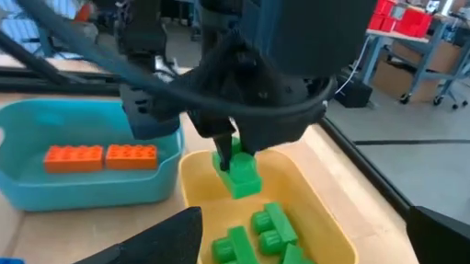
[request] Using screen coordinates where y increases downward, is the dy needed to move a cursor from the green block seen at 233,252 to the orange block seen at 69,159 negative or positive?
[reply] negative
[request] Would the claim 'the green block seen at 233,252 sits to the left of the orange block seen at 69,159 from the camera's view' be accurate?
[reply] no
